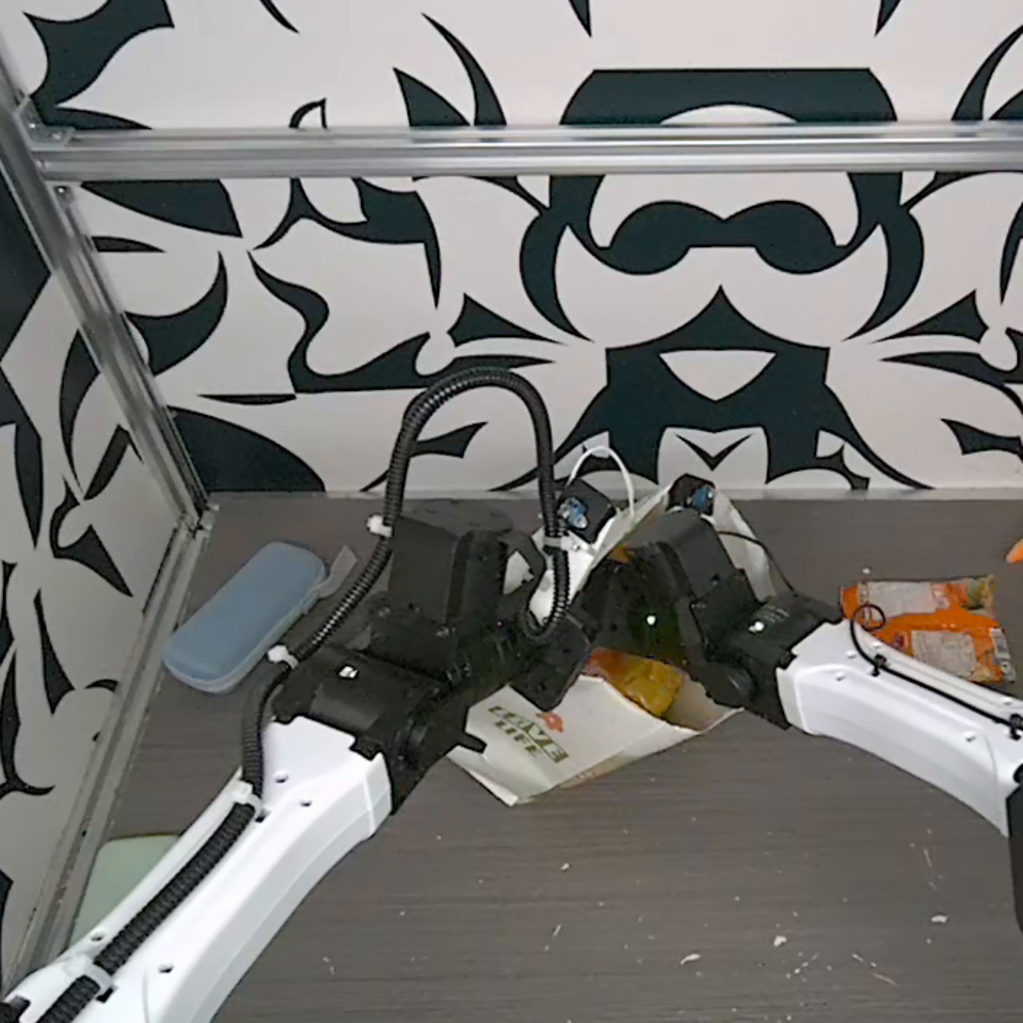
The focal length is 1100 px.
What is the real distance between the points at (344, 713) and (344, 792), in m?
0.044
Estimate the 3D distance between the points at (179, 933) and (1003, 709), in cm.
42.0
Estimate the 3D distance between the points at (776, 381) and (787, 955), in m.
0.585
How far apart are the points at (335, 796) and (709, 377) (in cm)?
75.8
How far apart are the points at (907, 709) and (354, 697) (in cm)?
30.3
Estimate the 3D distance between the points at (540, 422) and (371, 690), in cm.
18.0
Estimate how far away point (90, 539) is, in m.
1.093
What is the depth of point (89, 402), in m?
1.093
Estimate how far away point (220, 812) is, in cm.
50.0
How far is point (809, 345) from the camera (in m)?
1.140
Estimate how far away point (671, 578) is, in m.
0.750
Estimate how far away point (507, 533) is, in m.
0.618
